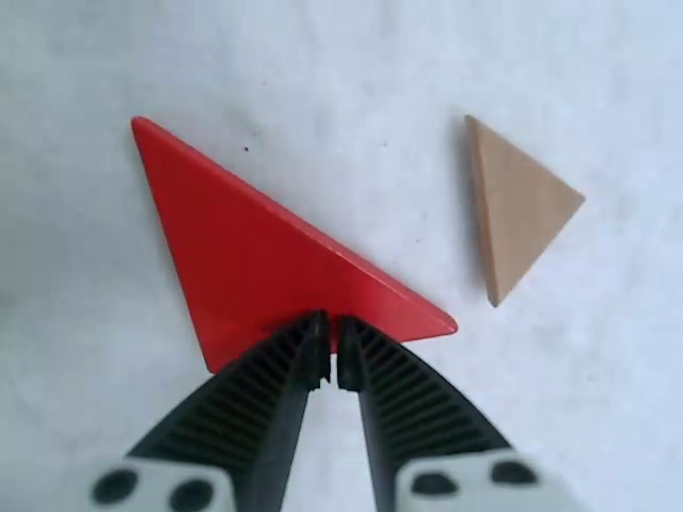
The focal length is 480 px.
Query: Verify: the plain wooden triangle at 518,203 has smaller depth from the camera than the point at 576,431. Yes or no?
Result: yes
Query: Distance from camera: which is greater, the red triangle at 268,250 or the point at 53,364?
Result: the point at 53,364
Query: the depth at the point at 458,357? Use centimetres. A rough figure will do.
Result: approx. 13 cm
Query: Tell me the distance from the camera to the point at 586,187. Use centimetres. A rough figure will do.
Result: approx. 12 cm
